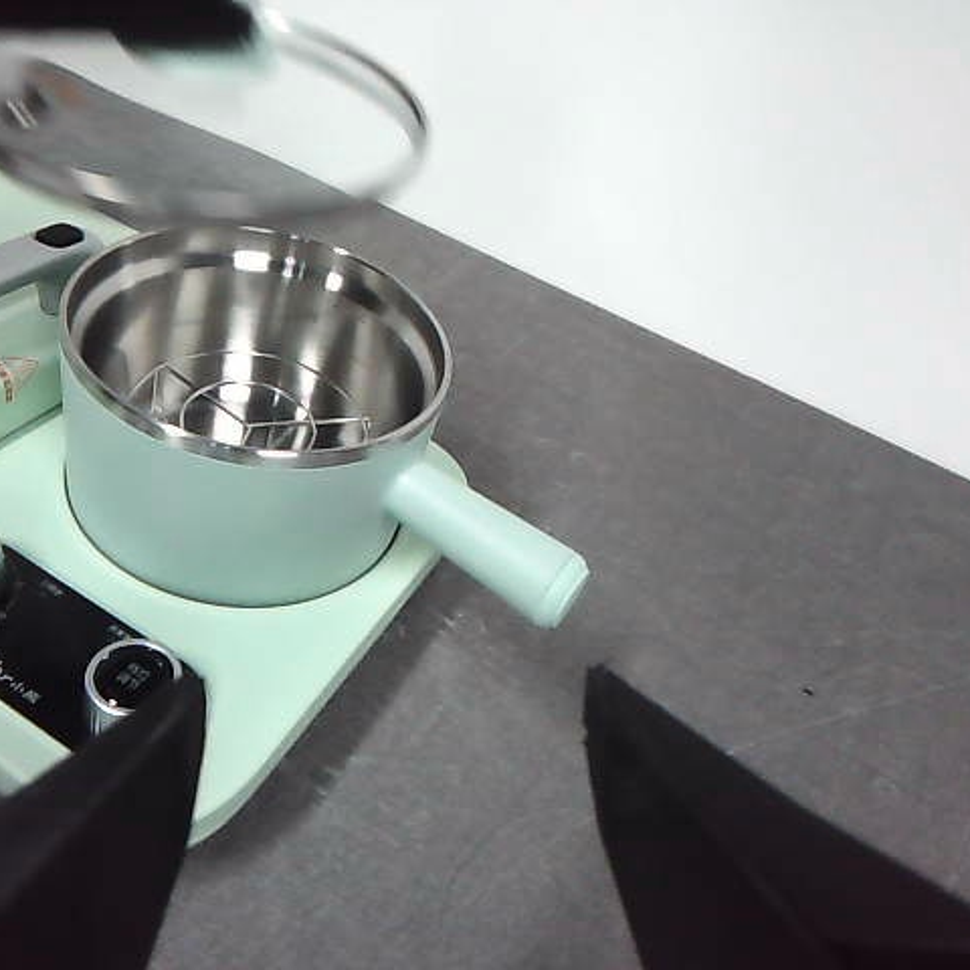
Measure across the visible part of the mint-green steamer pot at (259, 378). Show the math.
Real size ≈ 15.5 cm
Edge pixels: (315, 594), (337, 249)
Size in the image = √((337 - 315)² + (594 - 249)²) = 346 px
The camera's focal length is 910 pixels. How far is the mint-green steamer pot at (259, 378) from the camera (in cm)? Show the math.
Depth = focal length × real size / size in the image = 910 × 15.5 / 346 = 40.8 cm
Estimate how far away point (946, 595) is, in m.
0.57
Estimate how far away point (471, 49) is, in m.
0.70
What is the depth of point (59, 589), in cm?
35.5
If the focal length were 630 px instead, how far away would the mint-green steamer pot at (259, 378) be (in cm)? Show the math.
Depth = focal length × real size / size in the image = 630 × 15.5 / 346 = 28.2 cm
